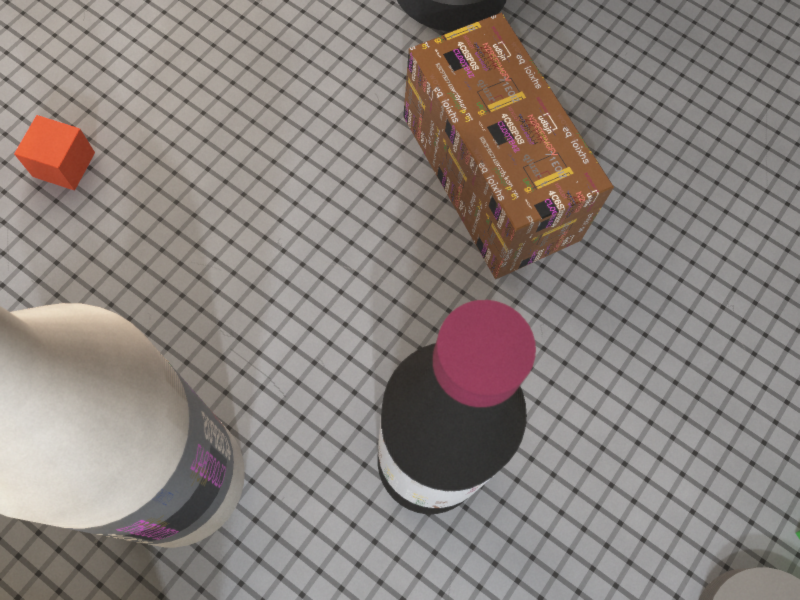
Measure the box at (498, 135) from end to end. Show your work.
Real span: about 14.8 cm
Opposite edges: (442, 35), (563, 248)
Apparent span = sqrt((563 - 442)^2 + (248 - 35)^2) = 245 px
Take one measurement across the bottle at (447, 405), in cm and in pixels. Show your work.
Real span: about 5.8 cm
Opposite edges: (383, 397), (526, 416)
Apparent span = sqrt((526 - 383)^2 + (416 - 397)^2) = 144 px
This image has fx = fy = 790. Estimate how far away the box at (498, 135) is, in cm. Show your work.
Depth = focal length * real span / apparent span = 790 * 14.8 / 245 = 47.7 cm
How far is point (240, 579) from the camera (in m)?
0.430
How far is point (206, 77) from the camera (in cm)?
53.8
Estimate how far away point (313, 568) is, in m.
0.434
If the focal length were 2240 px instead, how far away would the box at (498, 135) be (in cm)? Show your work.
Depth = focal length * real span / apparent span = 2240 * 14.8 / 245 = 135.3 cm
